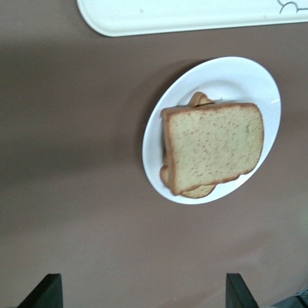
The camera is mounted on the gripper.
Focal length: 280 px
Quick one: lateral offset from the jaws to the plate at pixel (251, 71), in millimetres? right 126 millimetres
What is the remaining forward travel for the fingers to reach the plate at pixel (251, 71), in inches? approximately 8.4 inches
